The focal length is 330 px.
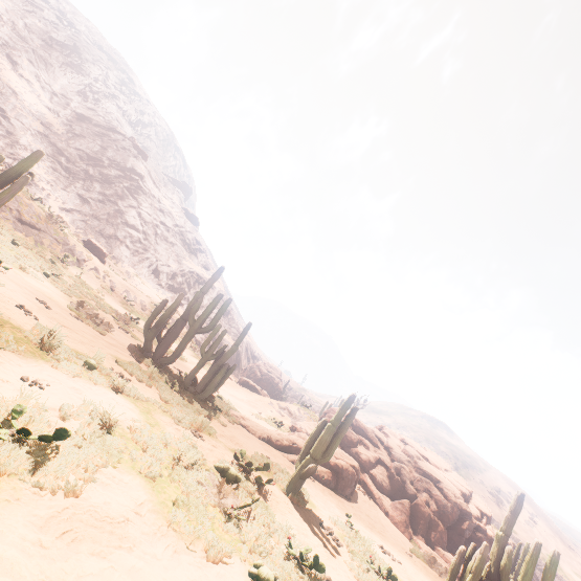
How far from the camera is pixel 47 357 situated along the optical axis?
7.17 metres

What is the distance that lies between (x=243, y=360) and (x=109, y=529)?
51.3 m

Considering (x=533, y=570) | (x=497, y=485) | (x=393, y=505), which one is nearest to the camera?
(x=533, y=570)

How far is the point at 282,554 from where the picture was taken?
21.1 ft

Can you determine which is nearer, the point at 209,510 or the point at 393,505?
the point at 209,510

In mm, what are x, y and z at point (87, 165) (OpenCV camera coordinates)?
(-27647, -17048, 44913)

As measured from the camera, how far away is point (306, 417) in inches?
1024

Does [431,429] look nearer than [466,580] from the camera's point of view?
No

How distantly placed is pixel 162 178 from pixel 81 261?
46.3 meters

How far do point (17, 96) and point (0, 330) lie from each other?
50.4m

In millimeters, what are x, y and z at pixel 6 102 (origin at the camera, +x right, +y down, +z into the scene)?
(-32663, -21762, 37656)

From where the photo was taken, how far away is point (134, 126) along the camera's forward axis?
69832 millimetres

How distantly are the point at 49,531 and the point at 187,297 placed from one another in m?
44.4

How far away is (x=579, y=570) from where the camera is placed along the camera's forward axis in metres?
55.6

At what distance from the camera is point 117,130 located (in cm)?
5928

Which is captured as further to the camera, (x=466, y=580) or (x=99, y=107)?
(x=99, y=107)

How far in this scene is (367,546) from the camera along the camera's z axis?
10049 mm

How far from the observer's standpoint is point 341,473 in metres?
16.1

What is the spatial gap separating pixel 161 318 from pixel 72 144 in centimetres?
4438

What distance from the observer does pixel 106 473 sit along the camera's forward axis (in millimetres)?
5037

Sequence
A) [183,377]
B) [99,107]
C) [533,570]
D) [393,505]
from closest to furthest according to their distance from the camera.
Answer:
1. [533,570]
2. [183,377]
3. [393,505]
4. [99,107]

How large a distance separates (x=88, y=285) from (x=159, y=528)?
22369mm

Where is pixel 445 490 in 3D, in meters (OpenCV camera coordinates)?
(8.84, 11.35, 19.67)
